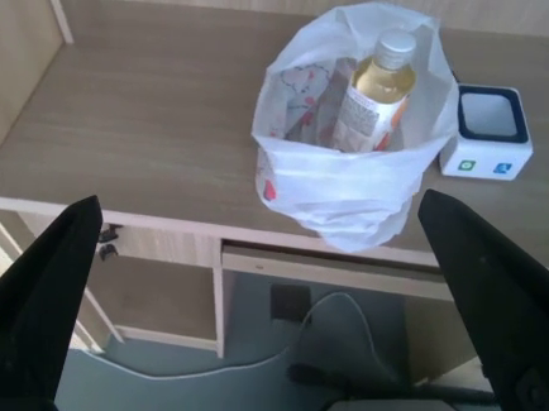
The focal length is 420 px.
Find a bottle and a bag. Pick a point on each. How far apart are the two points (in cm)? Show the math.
Bottle: pixel (385, 77), depth ≈ 44.5 cm
Bag: pixel (344, 192), depth ≈ 43.5 cm
Gap across the image ≈ 13.2 cm
Depth gap = 44.5 - 43.5 = 1.0 cm
Straight-line distance = √(gap across the image² + depth gap²) = √(13.2² + 1.0²) = 13.2 cm
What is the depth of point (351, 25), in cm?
56.1
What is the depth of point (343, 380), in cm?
109.5
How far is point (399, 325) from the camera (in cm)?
117.4
